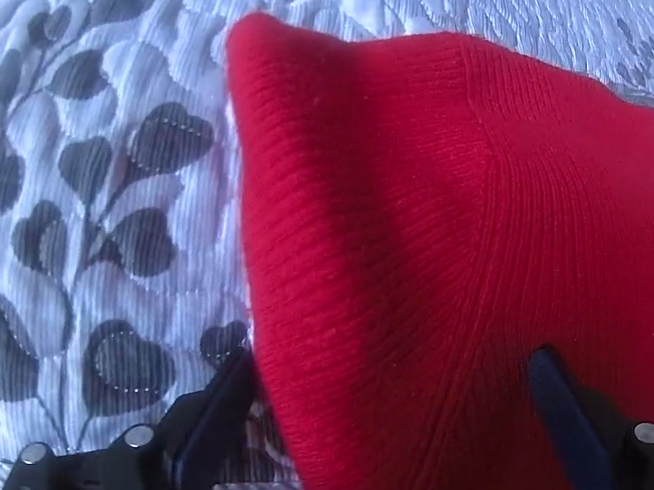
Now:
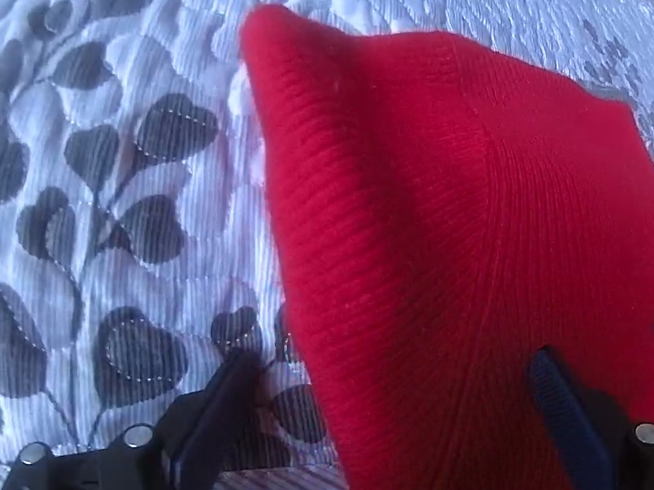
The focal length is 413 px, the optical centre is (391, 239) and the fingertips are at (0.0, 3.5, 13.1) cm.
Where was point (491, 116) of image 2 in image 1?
[498, 125]
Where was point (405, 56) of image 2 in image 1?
[406, 63]
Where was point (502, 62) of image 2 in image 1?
[522, 65]
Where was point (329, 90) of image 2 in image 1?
[307, 107]
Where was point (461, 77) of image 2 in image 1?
[469, 84]
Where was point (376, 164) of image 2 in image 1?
[352, 187]
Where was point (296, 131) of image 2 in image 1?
[267, 153]
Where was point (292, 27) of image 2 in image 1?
[276, 37]
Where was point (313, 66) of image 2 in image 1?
[294, 80]
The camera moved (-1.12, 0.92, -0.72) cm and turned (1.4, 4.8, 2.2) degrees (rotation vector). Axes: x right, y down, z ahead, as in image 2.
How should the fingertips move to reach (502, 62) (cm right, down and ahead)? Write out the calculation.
Same point in image 1: (522, 65)
Lens distortion: too large to triangulate
Depth ≈ 19.1 cm
Right of the camera ≈ 5.6 cm
Down from the camera ≈ -9.0 cm
Offset = (right, down, depth) - fingertips = (5.6, -9.0, 19.1) - (0.0, 3.5, 13.1) = (5.6, -12.5, 6.0) cm
Between the fingers? no
